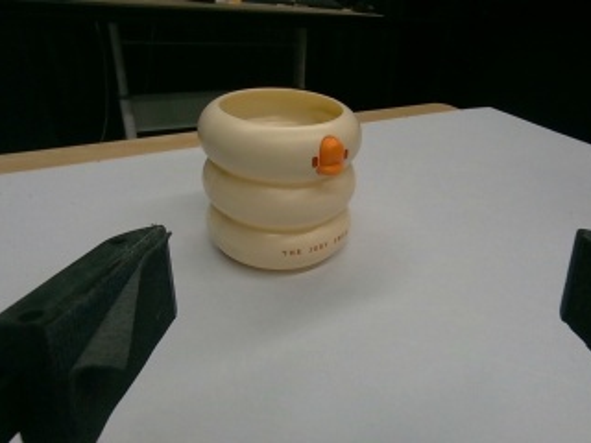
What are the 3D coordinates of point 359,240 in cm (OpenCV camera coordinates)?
(4.9, 1.5, 30.1)

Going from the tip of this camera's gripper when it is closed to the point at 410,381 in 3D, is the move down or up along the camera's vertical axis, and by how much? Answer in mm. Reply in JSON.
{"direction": "down", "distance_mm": 75}

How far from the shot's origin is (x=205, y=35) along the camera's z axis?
1608mm

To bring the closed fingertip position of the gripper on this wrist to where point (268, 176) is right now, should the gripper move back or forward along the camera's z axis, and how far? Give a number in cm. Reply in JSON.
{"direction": "forward", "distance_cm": 11.6}

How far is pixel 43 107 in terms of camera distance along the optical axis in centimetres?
143.3

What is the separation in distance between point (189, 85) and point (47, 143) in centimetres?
56.1

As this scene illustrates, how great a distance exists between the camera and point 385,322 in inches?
9.15

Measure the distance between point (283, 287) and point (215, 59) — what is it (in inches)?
63.76

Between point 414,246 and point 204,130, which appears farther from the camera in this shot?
point 414,246

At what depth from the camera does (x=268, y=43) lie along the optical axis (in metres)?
1.712

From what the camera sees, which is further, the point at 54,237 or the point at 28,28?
the point at 28,28

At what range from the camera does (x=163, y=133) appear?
1732 mm

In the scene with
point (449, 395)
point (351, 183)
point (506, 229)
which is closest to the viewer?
point (449, 395)

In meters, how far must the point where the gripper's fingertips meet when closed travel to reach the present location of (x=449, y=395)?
0.127

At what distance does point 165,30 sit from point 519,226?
5.148 feet

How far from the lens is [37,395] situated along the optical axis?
0.059 metres

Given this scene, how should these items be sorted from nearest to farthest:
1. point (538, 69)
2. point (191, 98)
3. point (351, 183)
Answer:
point (351, 183) → point (538, 69) → point (191, 98)

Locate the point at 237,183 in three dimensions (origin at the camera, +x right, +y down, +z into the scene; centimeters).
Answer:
(-3.4, -2.2, 23.8)

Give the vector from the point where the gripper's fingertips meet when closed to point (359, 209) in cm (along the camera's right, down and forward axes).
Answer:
(3.6, -1.7, 23.2)

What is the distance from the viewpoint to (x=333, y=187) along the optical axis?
0.798 feet

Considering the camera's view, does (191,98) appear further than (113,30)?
Yes

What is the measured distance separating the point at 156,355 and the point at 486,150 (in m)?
0.447

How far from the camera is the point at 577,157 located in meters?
0.486

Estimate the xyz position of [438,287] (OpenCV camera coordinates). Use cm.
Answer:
(9.6, 4.4, 26.1)

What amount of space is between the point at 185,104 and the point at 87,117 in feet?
1.208

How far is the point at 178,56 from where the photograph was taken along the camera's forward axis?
161.0 centimetres
